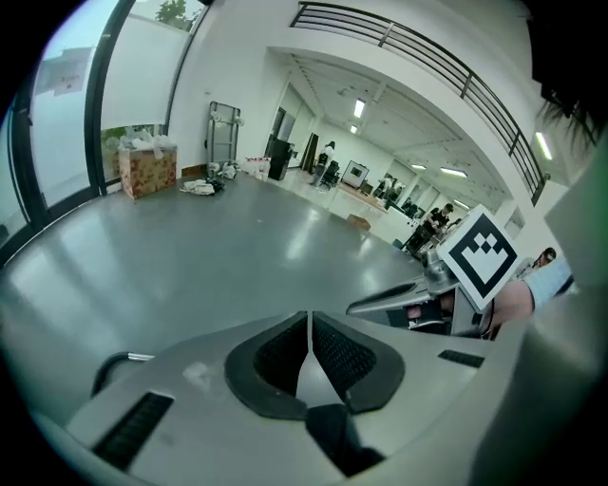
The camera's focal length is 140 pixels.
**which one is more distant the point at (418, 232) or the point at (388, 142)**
the point at (388, 142)

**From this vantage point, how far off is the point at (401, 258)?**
2.08 m

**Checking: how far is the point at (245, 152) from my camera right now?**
2.52 m

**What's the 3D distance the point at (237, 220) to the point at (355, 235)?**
1.58 m

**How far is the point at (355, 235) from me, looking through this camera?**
2.04 m

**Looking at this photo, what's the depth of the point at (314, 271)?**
1.17 m

